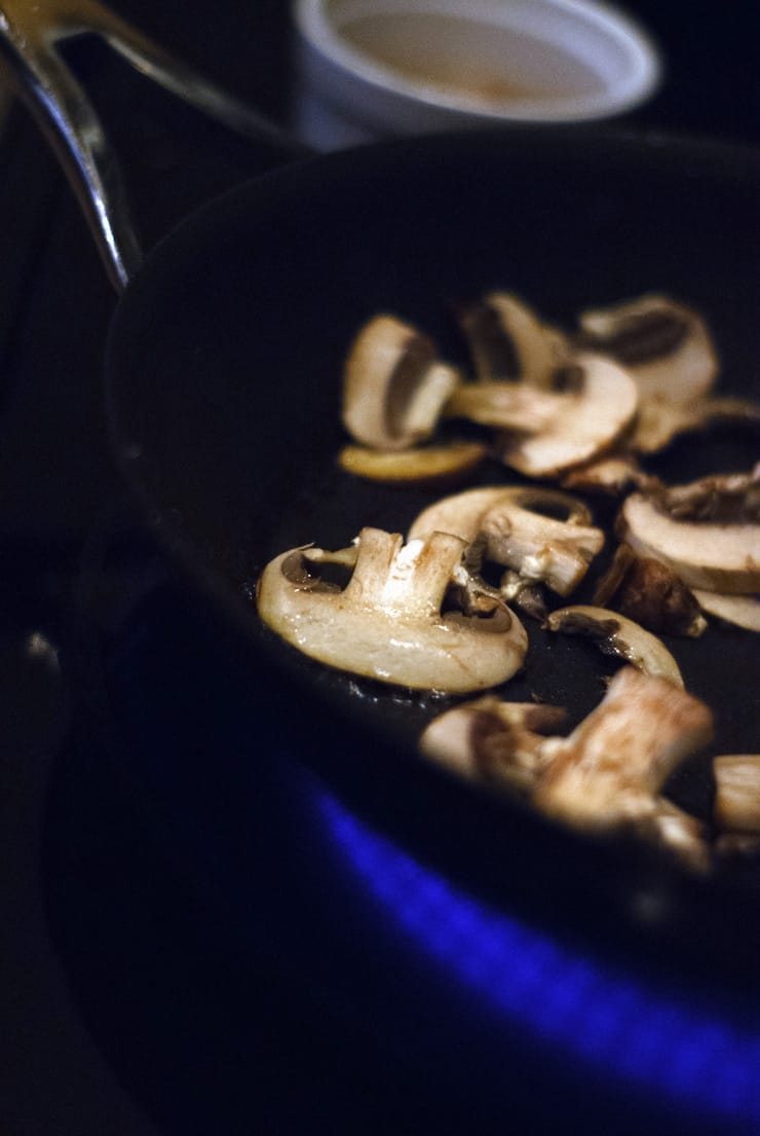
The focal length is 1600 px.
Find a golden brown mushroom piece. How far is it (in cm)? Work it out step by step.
Position in the image: (522, 530)
Opposite edges: (424, 510), (599, 549)
Span in the image = sqrt((599 - 424)^2 + (549 - 510)^2) = 179 px
True span: about 3.2 cm
Distance = focal length * true span / span in the image = 1600 * 3.2 / 179 = 28.6 cm
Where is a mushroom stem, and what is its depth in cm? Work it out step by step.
Position in the image: (622, 750)
Opposite edges: (551, 814), (688, 694)
Span in the image = sqrt((688 - 551)^2 + (814 - 694)^2) = 182 px
True span: about 2.7 cm
Distance = focal length * true span / span in the image = 1600 * 2.7 / 182 = 23.7 cm
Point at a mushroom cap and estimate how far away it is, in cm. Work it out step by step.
Position in the image: (576, 422)
Opposite edges: (520, 471), (631, 377)
Span in the image = sqrt((631 - 520)^2 + (471 - 377)^2) = 145 px
True span: about 2.8 cm
Distance = focal length * true span / span in the image = 1600 * 2.8 / 145 = 30.9 cm
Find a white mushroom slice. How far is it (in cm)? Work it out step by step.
Position in the image: (394, 615)
Opposite edges: (259, 585), (527, 645)
Span in the image = sqrt((527 - 259)^2 + (645 - 585)^2) = 275 px
True span: about 4.5 cm
Distance = focal length * true span / span in the image = 1600 * 4.5 / 275 = 26.2 cm
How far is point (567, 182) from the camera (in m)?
0.337
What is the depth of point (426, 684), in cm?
25.4
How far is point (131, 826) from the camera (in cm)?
24.8
